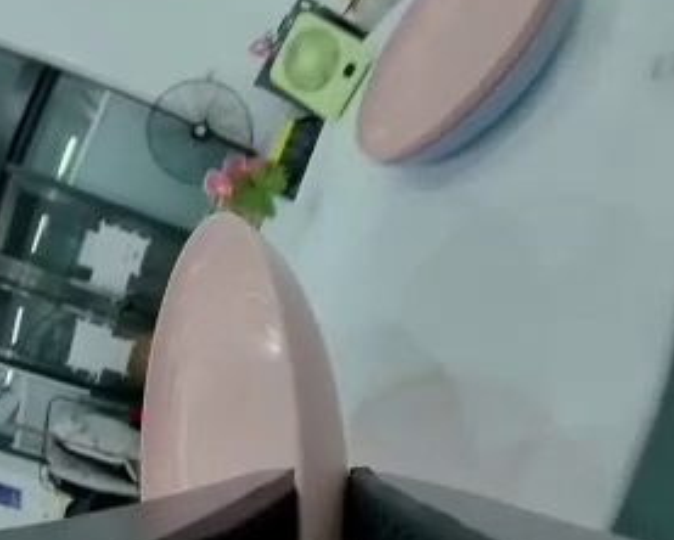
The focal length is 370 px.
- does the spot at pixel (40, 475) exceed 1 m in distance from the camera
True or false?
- true
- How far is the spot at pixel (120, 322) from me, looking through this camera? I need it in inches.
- Approximately 129.6 in.
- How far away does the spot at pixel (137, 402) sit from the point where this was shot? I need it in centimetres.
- 336.4 cm or so.
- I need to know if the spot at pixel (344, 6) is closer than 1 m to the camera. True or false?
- false
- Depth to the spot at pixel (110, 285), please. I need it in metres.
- Approximately 3.212 m.
